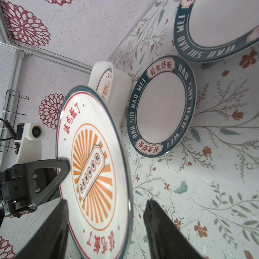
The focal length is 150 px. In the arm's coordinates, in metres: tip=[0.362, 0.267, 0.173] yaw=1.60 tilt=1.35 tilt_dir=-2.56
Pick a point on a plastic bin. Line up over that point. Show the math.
Plastic bin: at (116, 85)
Spot straight below the gripper: (130, 208)
Error right in the image ≈ -0.138 m
Error up in the image ≈ 0.255 m
Image right, in the arm's axes = (cos(yaw), sin(yaw)) = (cos(1.60), sin(1.60)) = (-0.029, 1.000)
Image up, in the arm's axes = (-sin(yaw), cos(yaw)) = (-1.000, -0.029)
Move = error right × image right + error up × image up = -0.138 × (-0.029, 1.000) + 0.255 × (-1.000, -0.029) = (-0.251, -0.145) m
Target = tip + move = (0.362, 0.267) + (-0.251, -0.145) = (0.111, 0.122) m
Distance to move = √((-0.251)² + (-0.145)²) = 0.290 m
Lined up already (within 0.02 m)? 0.290 ≥ 0.02, so no
